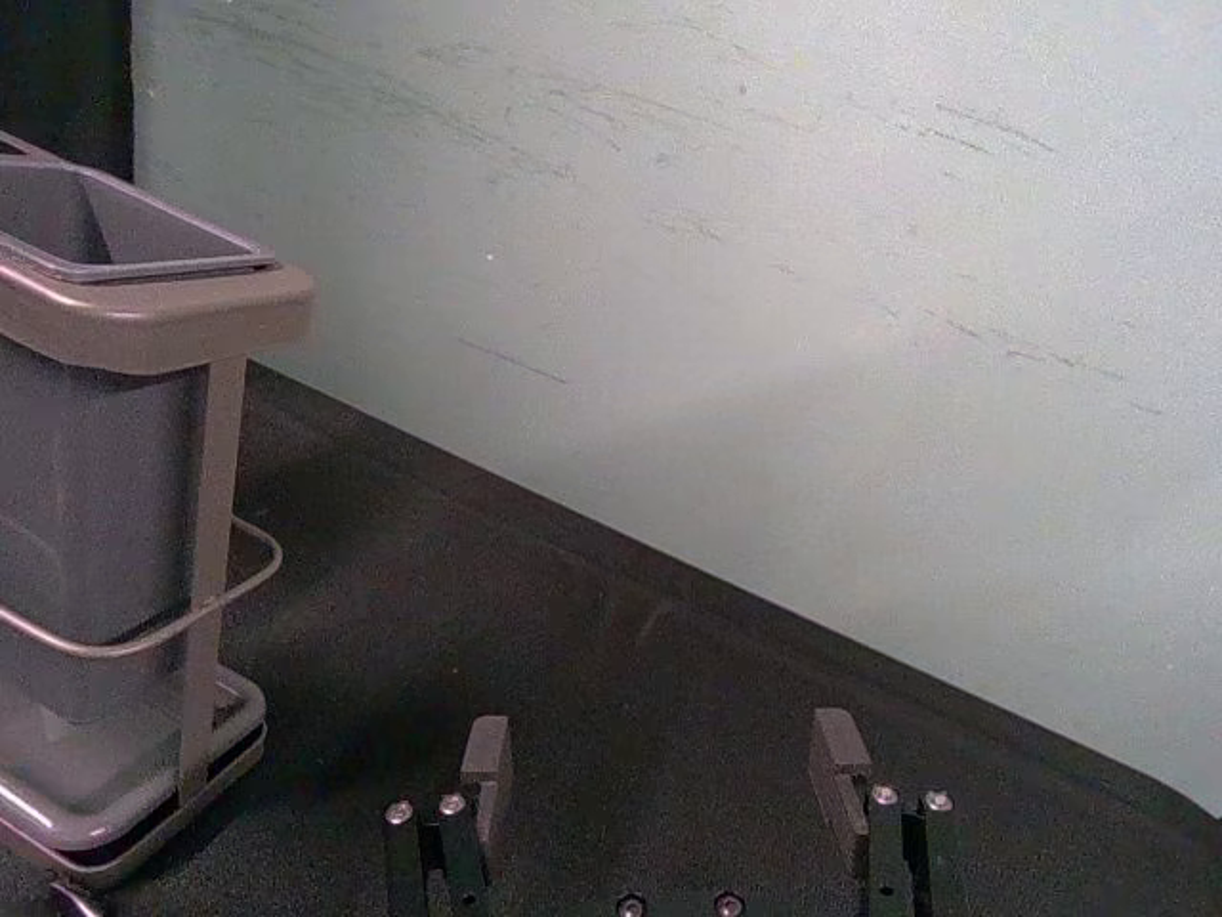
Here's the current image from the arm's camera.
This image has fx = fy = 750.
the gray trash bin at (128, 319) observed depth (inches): 5.1
